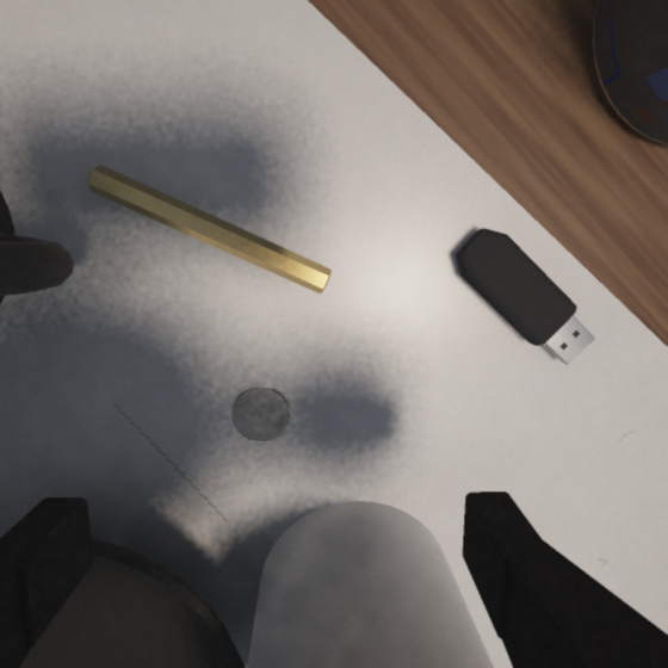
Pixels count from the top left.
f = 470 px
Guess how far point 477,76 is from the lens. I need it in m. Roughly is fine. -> 0.14
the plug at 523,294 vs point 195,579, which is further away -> point 195,579
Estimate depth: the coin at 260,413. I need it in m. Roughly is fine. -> 0.15
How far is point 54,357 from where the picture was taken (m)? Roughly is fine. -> 0.15
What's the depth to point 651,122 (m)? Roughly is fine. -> 0.13
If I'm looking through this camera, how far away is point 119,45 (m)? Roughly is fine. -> 0.13
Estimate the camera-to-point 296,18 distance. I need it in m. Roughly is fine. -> 0.13
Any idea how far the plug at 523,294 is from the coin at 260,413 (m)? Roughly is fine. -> 0.09
